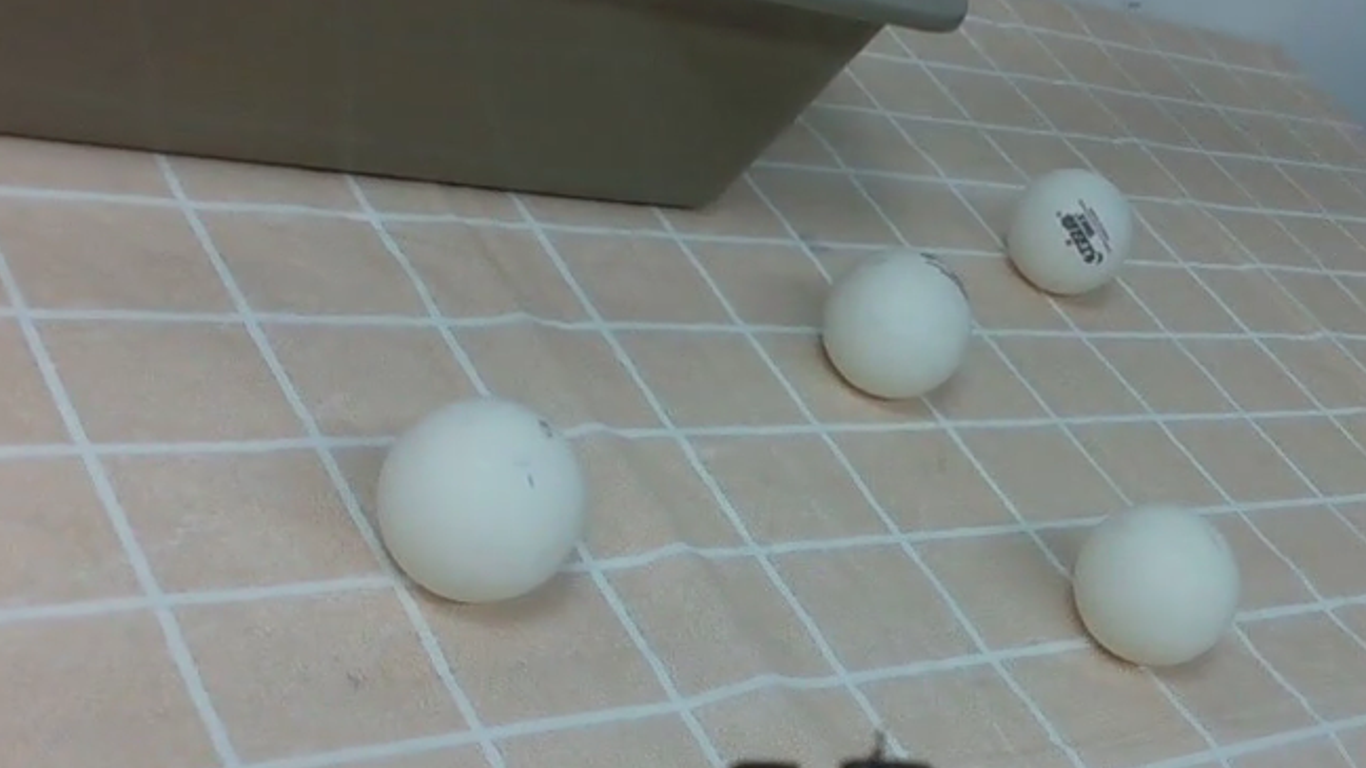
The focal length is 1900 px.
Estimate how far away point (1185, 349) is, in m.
0.630
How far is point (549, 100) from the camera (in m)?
0.463
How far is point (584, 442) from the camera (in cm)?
42.7
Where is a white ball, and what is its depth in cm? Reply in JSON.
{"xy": [475, 475], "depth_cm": 34.6}
